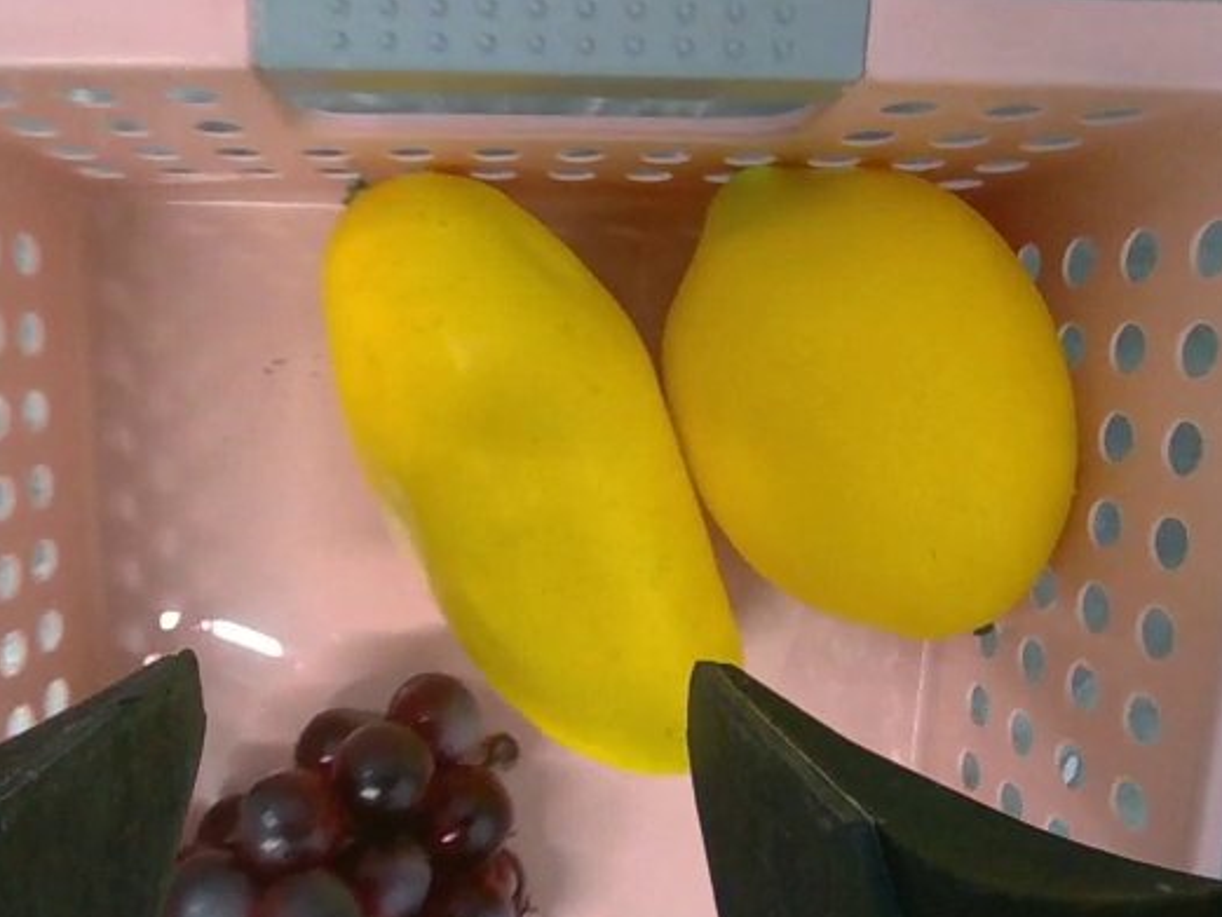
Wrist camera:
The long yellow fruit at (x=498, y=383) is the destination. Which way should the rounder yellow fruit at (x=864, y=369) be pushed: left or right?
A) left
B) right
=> A) left
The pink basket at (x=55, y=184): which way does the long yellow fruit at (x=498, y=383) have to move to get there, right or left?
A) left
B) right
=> A) left
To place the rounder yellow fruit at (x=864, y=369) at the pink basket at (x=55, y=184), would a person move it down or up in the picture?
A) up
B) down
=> A) up
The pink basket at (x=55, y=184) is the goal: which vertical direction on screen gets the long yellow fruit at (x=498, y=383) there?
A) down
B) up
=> B) up
